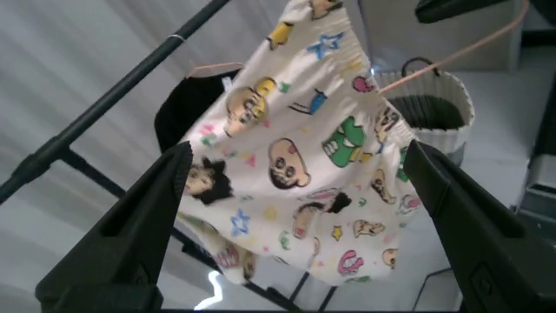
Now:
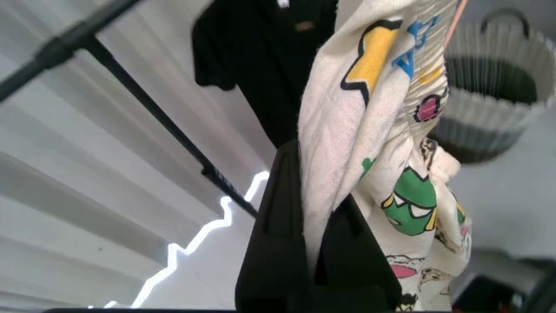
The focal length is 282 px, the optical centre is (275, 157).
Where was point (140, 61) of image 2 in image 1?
[111, 157]
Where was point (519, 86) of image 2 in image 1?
[448, 114]
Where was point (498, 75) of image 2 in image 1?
[429, 108]
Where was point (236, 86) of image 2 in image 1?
hidden
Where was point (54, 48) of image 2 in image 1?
[30, 164]
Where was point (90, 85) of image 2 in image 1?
[64, 189]
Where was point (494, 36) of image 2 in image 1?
[414, 78]
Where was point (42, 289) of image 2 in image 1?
out of view
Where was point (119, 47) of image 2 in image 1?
[89, 149]
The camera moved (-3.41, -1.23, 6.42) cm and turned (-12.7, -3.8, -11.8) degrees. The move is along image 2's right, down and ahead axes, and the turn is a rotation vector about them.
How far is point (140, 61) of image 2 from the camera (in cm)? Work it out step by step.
Match in image 1: (111, 157)
Lens distortion: small
Without the rotation = (111, 157) rotated by (12.7, 3.8, 11.8) degrees = (139, 63)
Parallax in y = 63 − 61 = 2 px, too small to triangulate
Depth ≈ 95.2 cm
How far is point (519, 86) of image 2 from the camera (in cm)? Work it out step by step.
Match in image 1: (448, 114)
Lens distortion: small
Without the rotation = (448, 114) rotated by (12.7, 3.8, 11.8) degrees = (496, 87)
Parallax in x = 496 − 519 = -23 px
Pixels from centre = 496 − 275 = 221 px
Depth = (focal length × move right − pixels from centre × move ahead) ÷ parallax = (282 × (-3.41) − 221 × 6.42) ÷ (-23) = (-961.62 − 1418.82) ÷ (-23) = -2380.44 ÷ (-23) = 103.5 cm
